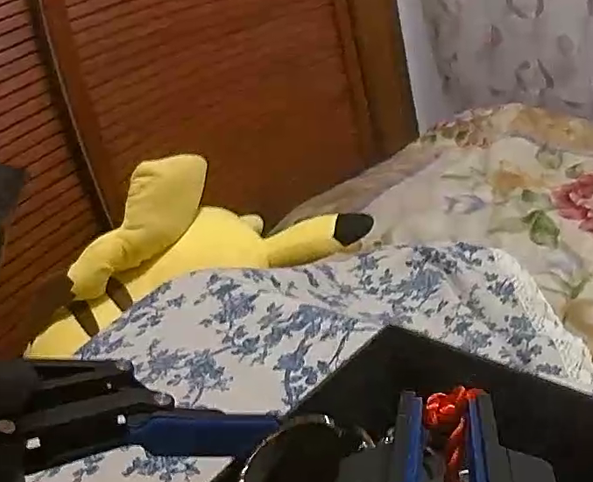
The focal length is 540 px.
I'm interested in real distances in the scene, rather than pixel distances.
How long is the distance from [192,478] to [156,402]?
111 mm

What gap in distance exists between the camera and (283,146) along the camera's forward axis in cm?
122.5

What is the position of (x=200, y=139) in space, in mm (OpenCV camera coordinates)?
(-200, -201, 1068)

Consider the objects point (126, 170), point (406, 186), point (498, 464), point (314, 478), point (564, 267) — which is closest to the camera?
point (498, 464)

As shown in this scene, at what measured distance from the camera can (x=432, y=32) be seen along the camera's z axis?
2.154 meters

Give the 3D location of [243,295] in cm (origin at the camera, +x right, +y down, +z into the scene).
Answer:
(-4.2, 4.2, 42.1)

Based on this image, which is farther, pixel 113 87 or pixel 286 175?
pixel 286 175

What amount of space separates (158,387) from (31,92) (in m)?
0.712

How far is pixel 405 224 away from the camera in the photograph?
3.178ft

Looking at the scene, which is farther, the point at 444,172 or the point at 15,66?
the point at 444,172

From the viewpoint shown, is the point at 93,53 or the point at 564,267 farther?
the point at 93,53

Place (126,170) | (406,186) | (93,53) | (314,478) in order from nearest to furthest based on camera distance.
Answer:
(314,478)
(93,53)
(126,170)
(406,186)

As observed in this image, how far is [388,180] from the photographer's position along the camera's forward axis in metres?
1.166

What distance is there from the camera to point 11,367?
182 millimetres

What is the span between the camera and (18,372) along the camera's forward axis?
18.1cm

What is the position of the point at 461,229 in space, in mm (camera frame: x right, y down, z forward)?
(296, -23, 947)

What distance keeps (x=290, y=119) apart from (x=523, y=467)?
1181 millimetres

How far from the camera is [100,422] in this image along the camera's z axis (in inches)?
6.97

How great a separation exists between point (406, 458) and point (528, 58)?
7.047ft

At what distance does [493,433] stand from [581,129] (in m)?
1.318

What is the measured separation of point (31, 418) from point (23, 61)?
2.789 feet

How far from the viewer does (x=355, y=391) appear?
0.769 feet

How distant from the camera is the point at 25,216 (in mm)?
873
